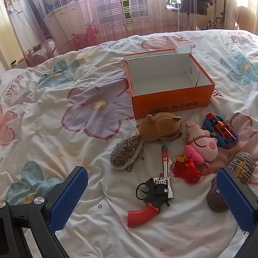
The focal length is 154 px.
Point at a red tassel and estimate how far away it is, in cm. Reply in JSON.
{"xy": [187, 171], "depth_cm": 30.0}
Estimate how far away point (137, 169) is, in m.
0.335
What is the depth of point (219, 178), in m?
0.099
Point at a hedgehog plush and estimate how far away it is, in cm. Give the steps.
Pixel: (126, 154)
Opposite edges: (116, 170), (134, 135)
Size in pixels = √((134 − 116)² + (170 − 135)²) = 39 px
Actual size ≈ 8.6 cm
Depth = focal length × actual size ÷ size in pixels = 154 × 8.6 ÷ 39 = 34.0 cm
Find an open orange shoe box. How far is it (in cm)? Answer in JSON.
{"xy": [172, 102], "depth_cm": 39.3}
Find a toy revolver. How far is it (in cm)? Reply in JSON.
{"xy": [152, 189], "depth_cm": 28.7}
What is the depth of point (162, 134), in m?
0.344
